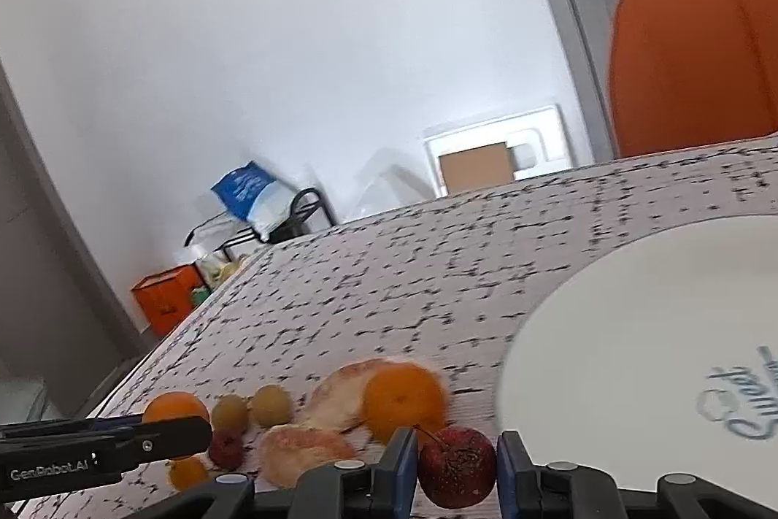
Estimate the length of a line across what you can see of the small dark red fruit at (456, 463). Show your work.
Physical span ≈ 2.0 cm
Endpoints: (456, 426), (456, 508)
Span in the image = 508 - 426 = 82 px
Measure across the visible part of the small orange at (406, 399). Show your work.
Physical span ≈ 3.9 cm
Endpoints: (363, 410), (444, 390)
Span in the image = √((444 - 363)² + (410 - 390)²) = 83 px
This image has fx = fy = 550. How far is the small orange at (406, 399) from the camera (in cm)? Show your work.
Distance = focal length × physical span / span in the image = 550 × 3.9 / 83 = 25.8 cm
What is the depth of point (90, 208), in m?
2.247
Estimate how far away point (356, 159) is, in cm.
186.5
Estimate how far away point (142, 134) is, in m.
1.995
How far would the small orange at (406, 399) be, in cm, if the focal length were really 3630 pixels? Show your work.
Distance = focal length × physical span / span in the image = 3630 × 3.9 / 83 = 170.6 cm
